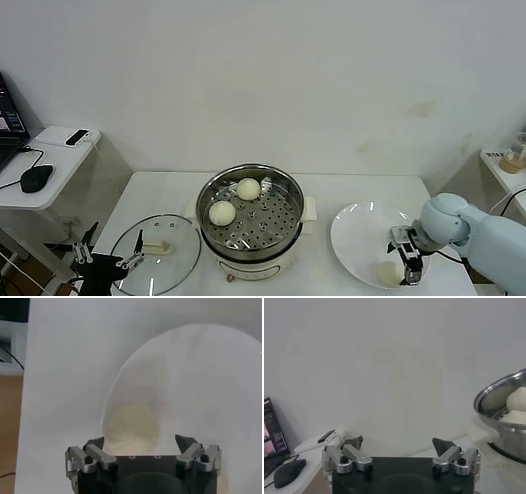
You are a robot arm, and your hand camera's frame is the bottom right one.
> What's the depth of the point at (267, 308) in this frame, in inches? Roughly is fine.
Its depth is about 26 inches.
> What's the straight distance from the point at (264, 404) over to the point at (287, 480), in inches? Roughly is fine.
That's roughly 16 inches.
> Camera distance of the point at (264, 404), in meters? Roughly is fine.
Its depth is about 0.72 meters.
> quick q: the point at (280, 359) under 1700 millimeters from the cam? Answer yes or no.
yes
